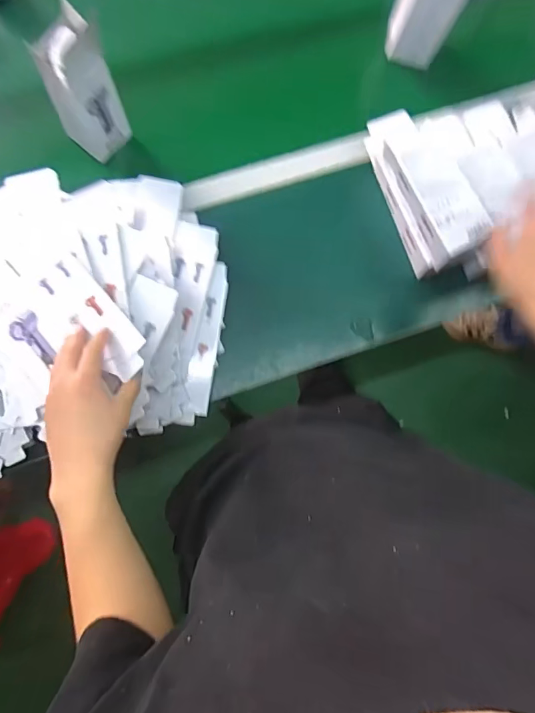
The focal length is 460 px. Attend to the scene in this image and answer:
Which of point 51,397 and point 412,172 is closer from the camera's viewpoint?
point 51,397

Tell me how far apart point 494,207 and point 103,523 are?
2.051 ft

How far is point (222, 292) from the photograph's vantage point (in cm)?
68.6

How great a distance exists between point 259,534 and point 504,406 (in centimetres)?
132.3

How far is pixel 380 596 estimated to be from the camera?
0.240m

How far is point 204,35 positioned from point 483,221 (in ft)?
2.254

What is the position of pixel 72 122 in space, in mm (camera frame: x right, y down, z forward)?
(-268, -322, 645)

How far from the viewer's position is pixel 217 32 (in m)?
0.925

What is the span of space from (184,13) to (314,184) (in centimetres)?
40.1

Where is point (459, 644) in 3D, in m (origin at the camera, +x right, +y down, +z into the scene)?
(0.085, 0.128, 0.203)

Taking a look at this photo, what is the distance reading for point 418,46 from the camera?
743mm

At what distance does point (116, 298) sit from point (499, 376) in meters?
1.252

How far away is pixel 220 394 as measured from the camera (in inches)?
28.48

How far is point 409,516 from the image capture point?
0.298 m

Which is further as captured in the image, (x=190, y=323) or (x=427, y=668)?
(x=190, y=323)

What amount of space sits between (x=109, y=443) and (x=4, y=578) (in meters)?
1.023

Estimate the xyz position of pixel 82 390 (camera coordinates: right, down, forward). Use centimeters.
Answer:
(-18.1, 3.3, 45.6)

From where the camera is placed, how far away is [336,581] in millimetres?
266

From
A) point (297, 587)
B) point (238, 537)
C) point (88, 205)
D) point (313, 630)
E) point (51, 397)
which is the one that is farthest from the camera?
point (88, 205)

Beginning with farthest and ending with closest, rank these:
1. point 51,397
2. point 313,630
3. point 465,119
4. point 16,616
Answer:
point 16,616 → point 465,119 → point 51,397 → point 313,630

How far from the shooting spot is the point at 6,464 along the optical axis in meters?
0.622

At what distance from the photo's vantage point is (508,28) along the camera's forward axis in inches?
42.37

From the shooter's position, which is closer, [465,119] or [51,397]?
[51,397]
